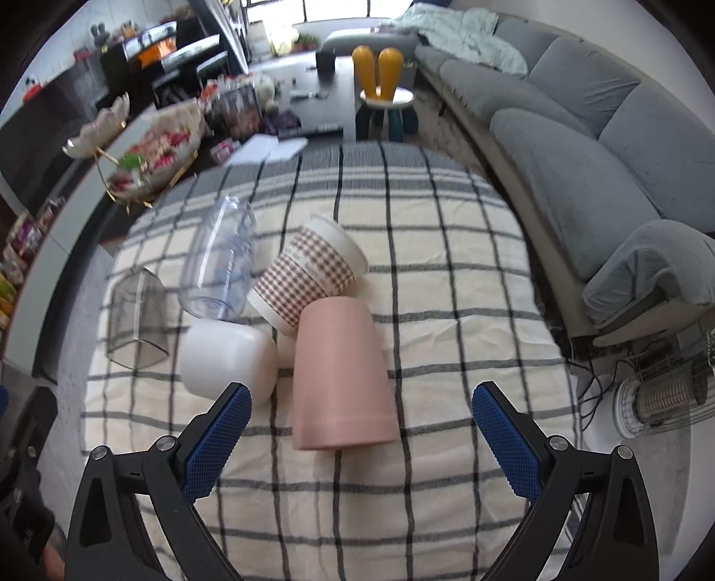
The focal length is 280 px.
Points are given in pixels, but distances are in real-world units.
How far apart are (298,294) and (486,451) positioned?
203 millimetres

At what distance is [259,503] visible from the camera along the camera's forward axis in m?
0.177

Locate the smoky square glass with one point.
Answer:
[136, 317]

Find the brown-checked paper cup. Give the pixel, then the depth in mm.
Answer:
[308,273], 208 mm

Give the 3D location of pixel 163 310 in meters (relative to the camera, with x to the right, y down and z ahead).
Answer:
(-0.219, 0.003, 0.248)

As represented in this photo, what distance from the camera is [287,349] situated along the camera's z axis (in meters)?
0.239

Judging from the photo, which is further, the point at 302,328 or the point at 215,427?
the point at 302,328

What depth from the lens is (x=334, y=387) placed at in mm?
161

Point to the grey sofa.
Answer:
(580, 112)

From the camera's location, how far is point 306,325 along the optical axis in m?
0.197

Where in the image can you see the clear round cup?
[219,263]

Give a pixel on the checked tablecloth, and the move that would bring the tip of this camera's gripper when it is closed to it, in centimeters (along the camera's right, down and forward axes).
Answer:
(447,313), offset (7.9, -3.1, 12.0)

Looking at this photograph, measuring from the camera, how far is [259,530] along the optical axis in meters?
0.164

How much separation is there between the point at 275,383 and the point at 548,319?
845mm

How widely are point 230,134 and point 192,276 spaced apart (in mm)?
579

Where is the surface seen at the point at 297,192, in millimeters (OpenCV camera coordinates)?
(-82, -147, 325)

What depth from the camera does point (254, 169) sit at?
1.171 feet

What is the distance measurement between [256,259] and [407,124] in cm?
127.7

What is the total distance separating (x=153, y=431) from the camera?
0.652 feet

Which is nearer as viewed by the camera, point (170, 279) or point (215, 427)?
point (215, 427)

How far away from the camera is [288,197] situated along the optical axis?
32.3 centimetres

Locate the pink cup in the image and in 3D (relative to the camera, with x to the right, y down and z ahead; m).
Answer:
(339, 376), at (-0.013, 0.042, 0.165)

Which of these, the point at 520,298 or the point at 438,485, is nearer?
the point at 438,485
